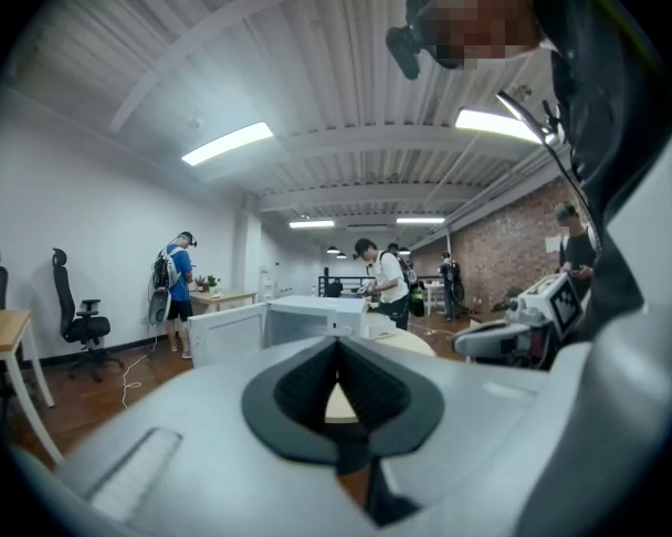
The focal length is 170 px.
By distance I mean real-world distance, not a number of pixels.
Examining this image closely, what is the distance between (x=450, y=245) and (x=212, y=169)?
565.0 centimetres

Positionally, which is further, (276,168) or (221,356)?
(276,168)

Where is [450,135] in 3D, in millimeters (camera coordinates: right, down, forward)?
(1359, -1533, 1385)

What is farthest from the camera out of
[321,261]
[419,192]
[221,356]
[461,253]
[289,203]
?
[321,261]

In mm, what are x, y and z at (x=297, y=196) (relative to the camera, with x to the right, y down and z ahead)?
(-800, -1514, 3257)

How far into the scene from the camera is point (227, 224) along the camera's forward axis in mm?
2903

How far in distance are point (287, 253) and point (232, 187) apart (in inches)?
100.11

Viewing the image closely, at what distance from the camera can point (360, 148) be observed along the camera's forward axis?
1.654 m

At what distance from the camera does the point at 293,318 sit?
725mm

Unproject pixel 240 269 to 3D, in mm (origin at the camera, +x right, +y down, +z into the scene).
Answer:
(-2008, 34, 3234)

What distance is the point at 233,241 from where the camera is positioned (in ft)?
10.269

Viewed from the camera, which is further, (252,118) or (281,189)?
(281,189)

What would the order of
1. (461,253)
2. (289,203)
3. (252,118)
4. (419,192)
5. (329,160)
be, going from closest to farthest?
(252,118) → (329,160) → (419,192) → (289,203) → (461,253)

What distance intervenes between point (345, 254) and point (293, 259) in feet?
5.311

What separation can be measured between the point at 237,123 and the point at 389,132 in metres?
1.804

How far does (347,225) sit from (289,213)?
172.6cm

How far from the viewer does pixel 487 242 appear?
108.76 inches

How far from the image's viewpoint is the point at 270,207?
3388 mm

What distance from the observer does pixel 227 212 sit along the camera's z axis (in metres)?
2.851

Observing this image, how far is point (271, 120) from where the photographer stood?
1.438m

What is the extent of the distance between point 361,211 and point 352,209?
32.3 centimetres

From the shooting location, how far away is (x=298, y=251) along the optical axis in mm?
5105

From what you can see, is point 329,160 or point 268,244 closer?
point 329,160
